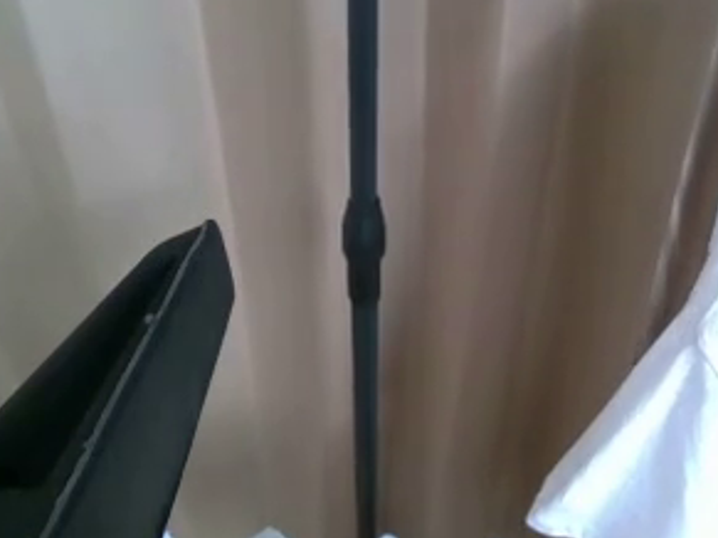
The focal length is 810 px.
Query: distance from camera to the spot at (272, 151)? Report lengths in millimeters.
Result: approximately 791 millimeters
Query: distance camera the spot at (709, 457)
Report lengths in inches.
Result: approximately 16 inches
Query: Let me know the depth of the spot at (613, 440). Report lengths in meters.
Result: approximately 0.45 meters
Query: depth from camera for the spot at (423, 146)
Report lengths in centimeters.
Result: approximately 78 centimeters
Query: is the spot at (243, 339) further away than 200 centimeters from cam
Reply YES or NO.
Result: NO
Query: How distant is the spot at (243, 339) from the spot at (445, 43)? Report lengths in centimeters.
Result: approximately 46 centimeters
